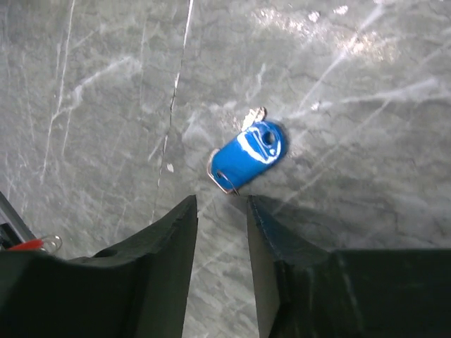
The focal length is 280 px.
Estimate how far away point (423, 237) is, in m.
0.106
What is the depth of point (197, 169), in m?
0.171
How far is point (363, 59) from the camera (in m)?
0.105
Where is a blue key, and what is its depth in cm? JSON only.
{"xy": [258, 147], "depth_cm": 13.3}
